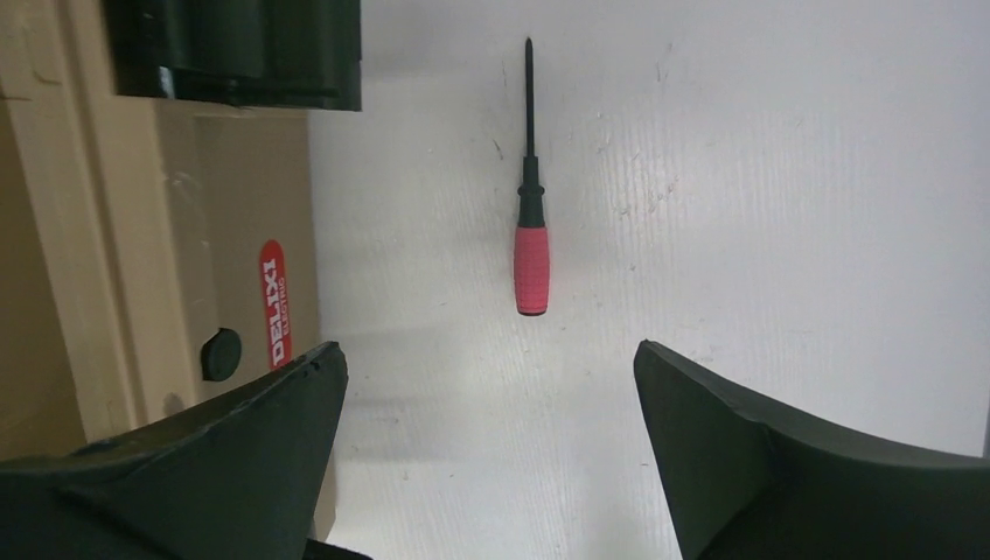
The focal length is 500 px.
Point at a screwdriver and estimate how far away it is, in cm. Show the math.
Location: (530, 263)
Edge pixels: (531, 42), (531, 315)
Size in pixels = 315 − 42 = 273 px
Real size ≈ 15.9 cm
Distance from the camera = focal length × real size / size in pixels = 500 × 15.9 / 273 = 29.1 cm
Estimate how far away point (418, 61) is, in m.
0.294
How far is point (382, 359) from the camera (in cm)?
35.2
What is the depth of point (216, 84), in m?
0.171
